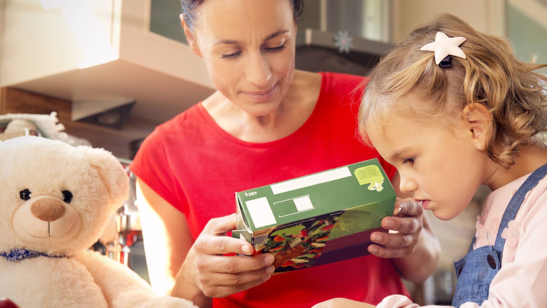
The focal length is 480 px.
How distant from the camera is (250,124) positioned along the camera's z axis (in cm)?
98

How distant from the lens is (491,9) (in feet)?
4.69

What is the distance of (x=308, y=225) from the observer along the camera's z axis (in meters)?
0.59

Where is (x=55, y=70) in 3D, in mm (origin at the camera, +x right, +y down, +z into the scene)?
(-482, -183, 1060)

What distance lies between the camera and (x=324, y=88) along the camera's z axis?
3.25 feet

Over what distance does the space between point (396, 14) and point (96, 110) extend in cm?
131

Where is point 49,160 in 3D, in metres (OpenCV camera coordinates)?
(-0.31, 0.01, 0.67)

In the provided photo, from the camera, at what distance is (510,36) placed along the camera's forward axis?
1.16 metres

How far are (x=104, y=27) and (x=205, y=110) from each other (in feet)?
1.04

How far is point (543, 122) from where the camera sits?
67 cm

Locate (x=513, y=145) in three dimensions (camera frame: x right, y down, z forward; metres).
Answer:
(0.31, -0.01, 0.63)

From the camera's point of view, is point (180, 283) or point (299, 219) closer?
point (299, 219)

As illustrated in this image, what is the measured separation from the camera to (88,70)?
1151 millimetres

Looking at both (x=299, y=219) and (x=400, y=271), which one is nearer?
(x=299, y=219)

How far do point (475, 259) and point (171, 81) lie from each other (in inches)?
37.1

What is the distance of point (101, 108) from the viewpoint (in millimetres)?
1312

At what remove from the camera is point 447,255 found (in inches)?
91.9

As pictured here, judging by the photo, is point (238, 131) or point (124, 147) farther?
point (124, 147)

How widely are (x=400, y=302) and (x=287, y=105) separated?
1.67 ft

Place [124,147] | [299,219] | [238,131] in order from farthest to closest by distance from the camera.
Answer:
[124,147] → [238,131] → [299,219]

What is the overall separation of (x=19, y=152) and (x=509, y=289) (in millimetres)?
641

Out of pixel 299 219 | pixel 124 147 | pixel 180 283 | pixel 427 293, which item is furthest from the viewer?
pixel 427 293

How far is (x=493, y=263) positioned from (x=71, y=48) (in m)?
0.89
